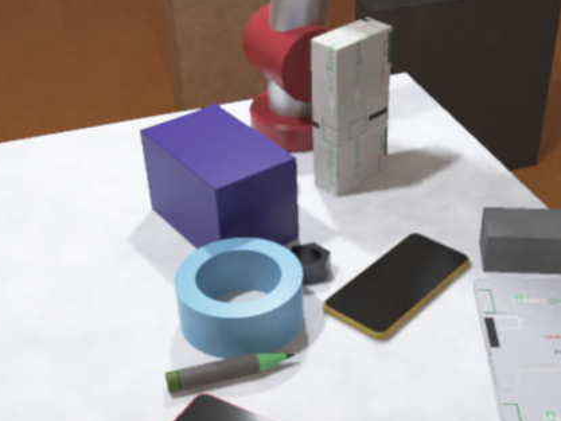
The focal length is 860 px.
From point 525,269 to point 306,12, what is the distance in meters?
0.37

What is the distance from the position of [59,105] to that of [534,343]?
230.4 cm

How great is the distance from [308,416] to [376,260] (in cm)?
20.4

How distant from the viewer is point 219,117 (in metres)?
0.90

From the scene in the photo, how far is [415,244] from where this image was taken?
33.81 inches

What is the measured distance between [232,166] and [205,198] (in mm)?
40

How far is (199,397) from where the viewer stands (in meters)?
0.70

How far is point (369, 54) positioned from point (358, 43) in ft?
0.08

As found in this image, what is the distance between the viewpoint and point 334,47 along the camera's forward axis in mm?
855

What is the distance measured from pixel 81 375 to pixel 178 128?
0.901 ft

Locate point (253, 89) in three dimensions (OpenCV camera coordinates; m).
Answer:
(-0.080, -0.367, 2.655)

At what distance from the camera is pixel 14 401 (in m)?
0.72

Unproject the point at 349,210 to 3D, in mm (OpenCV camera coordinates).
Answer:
(74, 0, 927)

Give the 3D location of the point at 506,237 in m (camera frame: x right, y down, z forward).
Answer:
(0.214, 0.025, 0.804)

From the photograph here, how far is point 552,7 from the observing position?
2.13 metres

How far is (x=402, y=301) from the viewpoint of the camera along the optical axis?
78.6cm

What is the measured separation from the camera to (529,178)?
235.3 cm

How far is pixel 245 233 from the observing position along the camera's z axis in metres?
0.84
